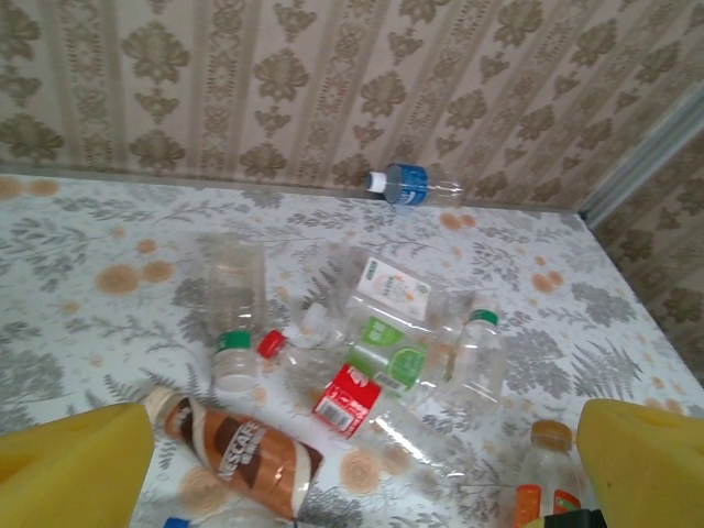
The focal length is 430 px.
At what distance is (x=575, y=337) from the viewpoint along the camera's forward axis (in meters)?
0.650

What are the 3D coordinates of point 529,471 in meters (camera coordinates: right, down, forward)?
(0.182, 0.216, 0.444)

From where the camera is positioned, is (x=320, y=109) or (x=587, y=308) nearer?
(x=320, y=109)

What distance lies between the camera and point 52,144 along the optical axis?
0.527 metres

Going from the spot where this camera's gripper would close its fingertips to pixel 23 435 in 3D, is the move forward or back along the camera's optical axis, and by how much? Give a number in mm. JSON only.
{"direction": "back", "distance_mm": 18}

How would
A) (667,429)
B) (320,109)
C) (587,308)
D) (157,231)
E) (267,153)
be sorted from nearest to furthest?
1. (667,429)
2. (157,231)
3. (320,109)
4. (267,153)
5. (587,308)

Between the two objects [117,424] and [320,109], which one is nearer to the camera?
[117,424]

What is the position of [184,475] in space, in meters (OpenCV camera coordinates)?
(-0.151, 0.185, 0.373)

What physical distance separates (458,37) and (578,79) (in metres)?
0.231

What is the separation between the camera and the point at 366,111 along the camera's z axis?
60.0 cm

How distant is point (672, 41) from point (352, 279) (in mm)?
601

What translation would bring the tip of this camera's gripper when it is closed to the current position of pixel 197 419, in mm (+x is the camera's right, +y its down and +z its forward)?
(-138, 99, 272)

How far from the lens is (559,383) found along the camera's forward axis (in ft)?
1.904

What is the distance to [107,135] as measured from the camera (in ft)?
1.755

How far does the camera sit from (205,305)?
480 millimetres

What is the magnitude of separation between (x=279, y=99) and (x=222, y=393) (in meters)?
0.366

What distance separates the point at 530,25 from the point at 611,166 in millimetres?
414

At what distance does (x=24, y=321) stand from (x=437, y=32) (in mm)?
557

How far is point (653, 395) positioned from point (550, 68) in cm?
50.2

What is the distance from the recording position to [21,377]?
0.378 meters

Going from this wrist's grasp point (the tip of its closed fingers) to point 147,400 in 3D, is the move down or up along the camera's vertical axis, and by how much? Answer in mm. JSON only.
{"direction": "down", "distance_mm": 86}

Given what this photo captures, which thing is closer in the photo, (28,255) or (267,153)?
(28,255)

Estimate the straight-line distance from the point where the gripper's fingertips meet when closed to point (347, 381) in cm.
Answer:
32.7

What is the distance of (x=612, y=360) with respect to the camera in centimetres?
64.3

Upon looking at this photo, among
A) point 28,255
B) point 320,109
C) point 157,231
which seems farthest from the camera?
point 320,109

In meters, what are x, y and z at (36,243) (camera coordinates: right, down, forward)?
(-0.345, -0.023, 0.459)

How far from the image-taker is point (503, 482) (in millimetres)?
465
